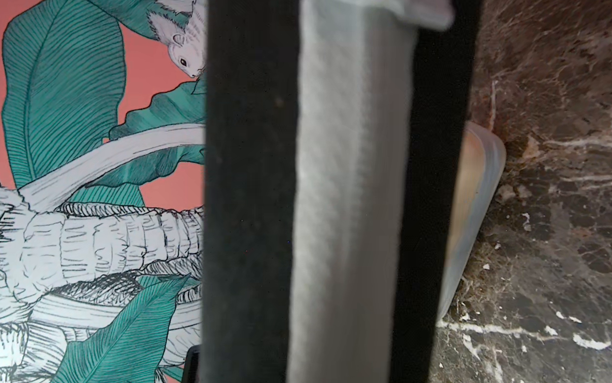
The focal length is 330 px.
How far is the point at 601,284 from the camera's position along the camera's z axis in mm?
200

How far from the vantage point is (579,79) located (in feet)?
0.68

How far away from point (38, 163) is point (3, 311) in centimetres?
24.2

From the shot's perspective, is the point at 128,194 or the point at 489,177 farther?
the point at 128,194

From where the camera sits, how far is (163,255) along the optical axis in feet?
2.14

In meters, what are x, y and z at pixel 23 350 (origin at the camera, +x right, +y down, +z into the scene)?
(-0.492, 0.257, 0.570)

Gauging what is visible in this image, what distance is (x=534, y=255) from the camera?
0.24 meters

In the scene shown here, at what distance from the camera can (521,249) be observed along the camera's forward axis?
0.809ft

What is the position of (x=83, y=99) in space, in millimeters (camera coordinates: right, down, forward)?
(-406, -156, 600)

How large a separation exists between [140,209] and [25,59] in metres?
0.30

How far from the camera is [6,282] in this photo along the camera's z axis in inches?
22.04

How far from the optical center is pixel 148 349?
643mm

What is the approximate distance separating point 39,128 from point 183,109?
0.24m

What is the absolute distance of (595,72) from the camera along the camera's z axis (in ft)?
0.66

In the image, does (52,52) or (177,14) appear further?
(177,14)

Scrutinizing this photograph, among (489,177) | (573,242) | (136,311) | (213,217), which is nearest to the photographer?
(213,217)

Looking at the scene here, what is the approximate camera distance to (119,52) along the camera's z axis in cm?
62.4

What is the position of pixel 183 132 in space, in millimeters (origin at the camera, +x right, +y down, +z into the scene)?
(-247, -110, 665)

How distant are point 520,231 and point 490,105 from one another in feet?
0.32

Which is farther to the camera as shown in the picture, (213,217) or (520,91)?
(520,91)

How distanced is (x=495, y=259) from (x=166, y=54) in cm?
65.5

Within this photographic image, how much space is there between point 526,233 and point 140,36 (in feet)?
2.28

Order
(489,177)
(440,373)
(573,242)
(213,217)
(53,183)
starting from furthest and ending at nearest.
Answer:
(53,183) > (440,373) > (489,177) > (573,242) > (213,217)
